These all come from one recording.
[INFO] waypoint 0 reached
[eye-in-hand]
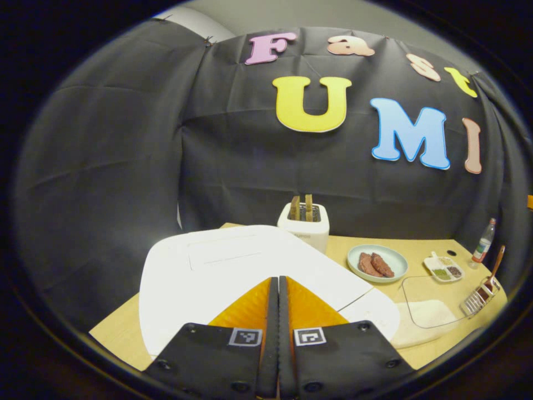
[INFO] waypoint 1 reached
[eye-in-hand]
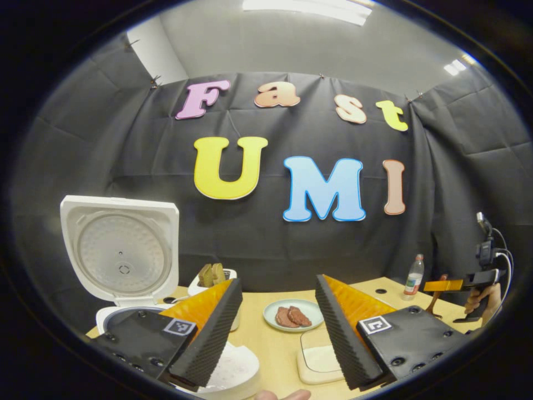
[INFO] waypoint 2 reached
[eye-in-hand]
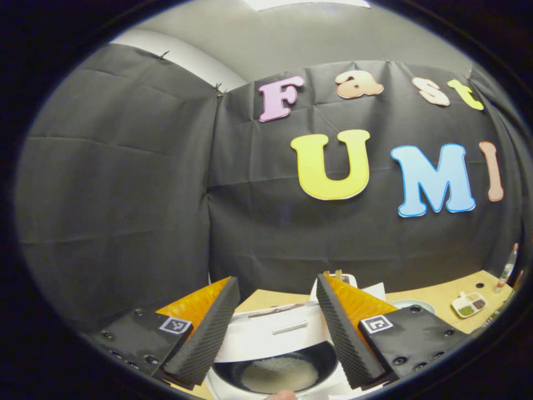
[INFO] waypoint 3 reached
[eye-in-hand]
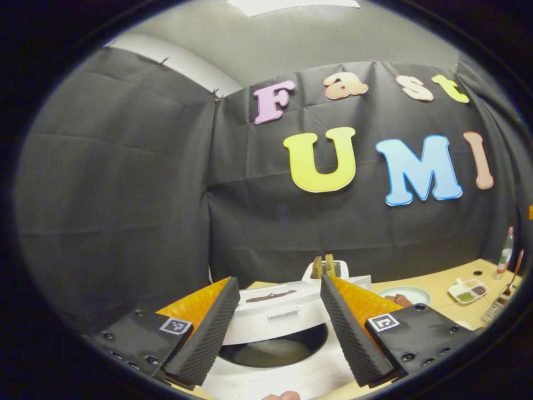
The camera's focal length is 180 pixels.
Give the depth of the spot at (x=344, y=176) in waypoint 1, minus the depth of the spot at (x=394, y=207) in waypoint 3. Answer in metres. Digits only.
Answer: 0.162
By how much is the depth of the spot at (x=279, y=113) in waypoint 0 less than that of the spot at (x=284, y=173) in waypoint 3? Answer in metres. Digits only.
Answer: 0.152
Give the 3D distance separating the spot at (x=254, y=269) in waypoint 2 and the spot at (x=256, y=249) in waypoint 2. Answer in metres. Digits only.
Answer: 0.125
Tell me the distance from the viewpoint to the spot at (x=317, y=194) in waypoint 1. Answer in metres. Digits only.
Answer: 0.752
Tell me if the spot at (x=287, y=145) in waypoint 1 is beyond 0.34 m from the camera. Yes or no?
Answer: Yes.
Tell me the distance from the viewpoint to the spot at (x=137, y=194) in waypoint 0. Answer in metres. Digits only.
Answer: 0.678
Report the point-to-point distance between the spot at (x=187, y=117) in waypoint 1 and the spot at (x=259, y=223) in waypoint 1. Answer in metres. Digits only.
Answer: 0.756
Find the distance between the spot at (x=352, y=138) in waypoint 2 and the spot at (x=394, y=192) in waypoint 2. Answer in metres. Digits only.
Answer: 0.312
